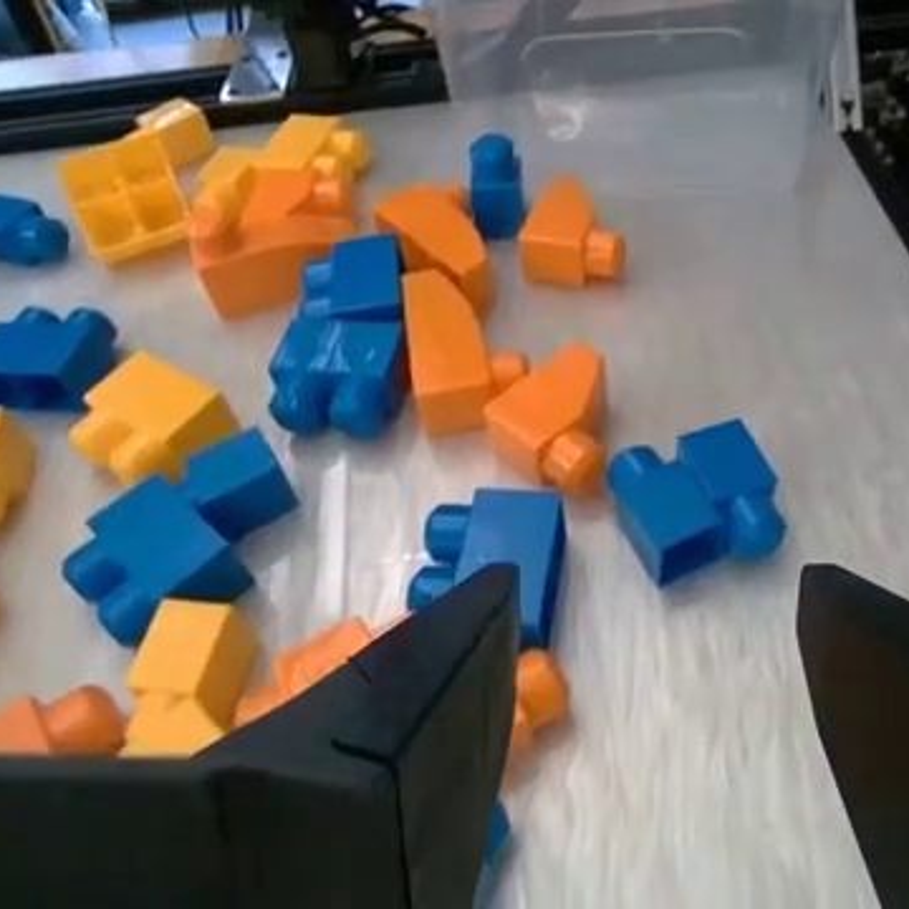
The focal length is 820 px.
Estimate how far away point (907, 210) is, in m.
0.522
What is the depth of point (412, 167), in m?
0.582
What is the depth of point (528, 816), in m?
0.302
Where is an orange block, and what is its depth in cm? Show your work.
Location: (544, 415)
Edge pixels: (486, 419), (602, 419)
Apparent span = 602 - 486 = 116 px
Actual span ≈ 5.6 cm
Distance = focal length * actual span / apparent span = 820 * 5.6 / 116 = 39.6 cm
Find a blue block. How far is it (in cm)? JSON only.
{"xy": [39, 357], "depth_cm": 43.7}
